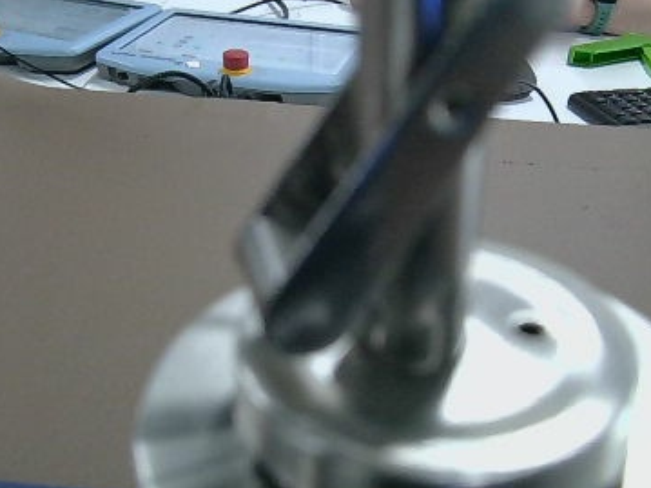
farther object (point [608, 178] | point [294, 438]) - Point [608, 178]
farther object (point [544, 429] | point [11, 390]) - Point [11, 390]
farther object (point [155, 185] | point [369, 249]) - Point [155, 185]
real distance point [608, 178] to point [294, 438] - 48cm
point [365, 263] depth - 12cm
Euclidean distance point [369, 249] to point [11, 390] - 28cm
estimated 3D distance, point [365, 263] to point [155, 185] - 42cm
